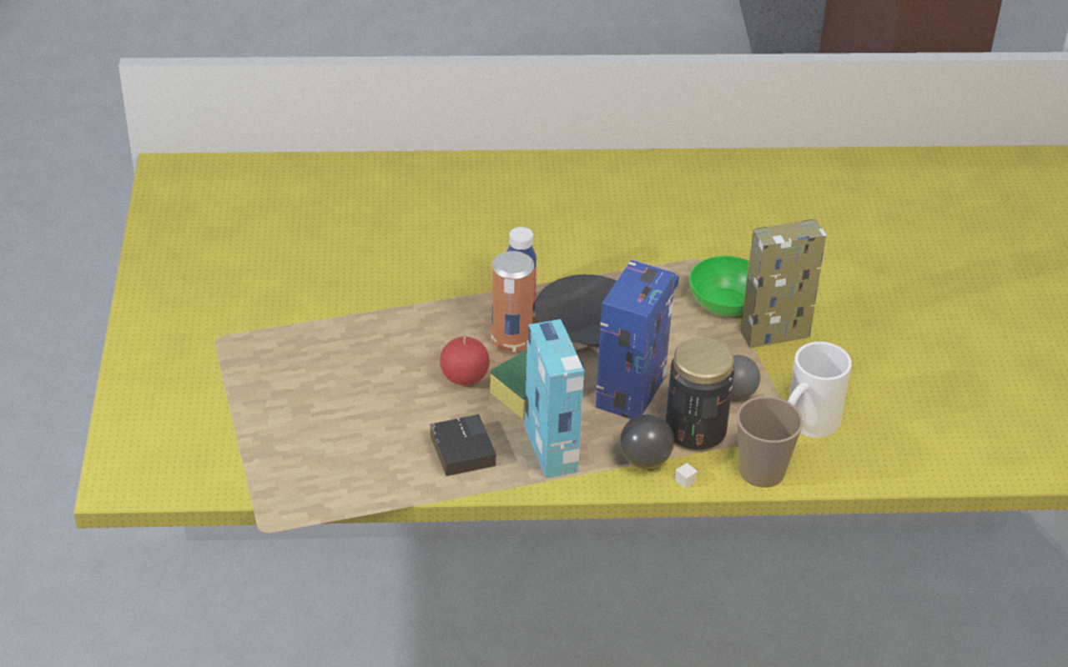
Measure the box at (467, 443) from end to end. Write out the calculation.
Physical size: about 6.8 cm
Opposite edges: (435, 450), (489, 439)
Apparent size = sqrt((489 - 435)^2 + (450 - 439)^2) = 55 px
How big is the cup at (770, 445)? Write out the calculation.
Physical size: about 10.9 cm
Opposite edges: (770, 397), (770, 487)
Apparent size = 487 - 397 = 90 px
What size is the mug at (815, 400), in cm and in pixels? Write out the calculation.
Physical size: about 11.8 cm
Opposite edges: (809, 436), (826, 342)
Apparent size = sqrt((826 - 809)^2 + (436 - 342)^2) = 96 px
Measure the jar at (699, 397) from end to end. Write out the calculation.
Physical size: about 14.0 cm
Opposite edges: (694, 449), (705, 338)
Apparent size = sqrt((705 - 694)^2 + (449 - 338)^2) = 112 px
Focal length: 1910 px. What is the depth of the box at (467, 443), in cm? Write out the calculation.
Distance = focal length * physical size / apparent size = 1910 * 6.8 / 55 = 236.1 cm
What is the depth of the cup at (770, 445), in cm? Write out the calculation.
Distance = focal length * physical size / apparent size = 1910 * 10.9 / 90 = 231.3 cm
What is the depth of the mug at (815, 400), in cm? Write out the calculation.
Distance = focal length * physical size / apparent size = 1910 * 11.8 / 96 = 234.8 cm
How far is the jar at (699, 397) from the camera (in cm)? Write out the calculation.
Distance = focal length * physical size / apparent size = 1910 * 14.0 / 112 = 238.8 cm
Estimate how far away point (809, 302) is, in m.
2.48
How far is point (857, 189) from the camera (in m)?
2.77
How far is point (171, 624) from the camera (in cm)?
320.9
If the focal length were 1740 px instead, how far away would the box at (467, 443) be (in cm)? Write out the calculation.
Distance = focal length * physical size / apparent size = 1740 * 6.8 / 55 = 215.1 cm
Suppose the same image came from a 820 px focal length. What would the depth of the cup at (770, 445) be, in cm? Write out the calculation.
Distance = focal length * physical size / apparent size = 820 * 10.9 / 90 = 99.3 cm
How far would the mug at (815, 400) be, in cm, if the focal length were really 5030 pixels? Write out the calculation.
Distance = focal length * physical size / apparent size = 5030 * 11.8 / 96 = 618.3 cm
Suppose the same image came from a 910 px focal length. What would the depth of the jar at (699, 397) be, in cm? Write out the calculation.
Distance = focal length * physical size / apparent size = 910 * 14.0 / 112 = 113.8 cm
